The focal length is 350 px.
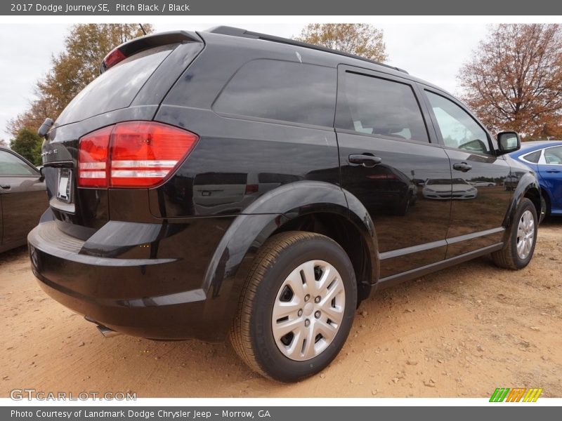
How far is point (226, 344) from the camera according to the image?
232 centimetres

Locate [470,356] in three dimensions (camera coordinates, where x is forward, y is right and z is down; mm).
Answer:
(2127, 1161, 894)

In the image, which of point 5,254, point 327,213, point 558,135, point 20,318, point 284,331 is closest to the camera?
point 284,331

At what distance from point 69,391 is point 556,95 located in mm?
25045

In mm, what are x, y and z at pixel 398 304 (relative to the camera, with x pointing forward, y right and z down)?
(2887, 980, 787)

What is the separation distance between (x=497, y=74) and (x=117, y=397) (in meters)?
24.6

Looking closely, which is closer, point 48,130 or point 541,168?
point 48,130

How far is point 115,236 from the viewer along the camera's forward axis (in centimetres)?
146

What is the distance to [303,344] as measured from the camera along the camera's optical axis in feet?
6.05

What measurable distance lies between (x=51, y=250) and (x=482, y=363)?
8.00ft

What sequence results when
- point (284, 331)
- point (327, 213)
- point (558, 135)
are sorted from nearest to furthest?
point (284, 331) < point (327, 213) < point (558, 135)

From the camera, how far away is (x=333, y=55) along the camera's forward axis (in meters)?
2.28

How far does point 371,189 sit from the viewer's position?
2.13 m

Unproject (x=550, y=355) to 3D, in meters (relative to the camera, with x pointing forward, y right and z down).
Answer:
(2.13, 1.66, 0.89)

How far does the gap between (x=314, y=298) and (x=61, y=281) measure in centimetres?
123

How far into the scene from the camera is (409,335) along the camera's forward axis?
2.38m

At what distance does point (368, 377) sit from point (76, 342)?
1954 mm

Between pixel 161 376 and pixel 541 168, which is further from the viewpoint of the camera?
pixel 541 168

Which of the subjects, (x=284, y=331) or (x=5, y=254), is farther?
(x=5, y=254)

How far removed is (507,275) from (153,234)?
3627 millimetres

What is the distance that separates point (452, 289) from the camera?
321 centimetres

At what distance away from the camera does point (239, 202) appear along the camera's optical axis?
62.5 inches

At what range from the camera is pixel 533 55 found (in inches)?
769
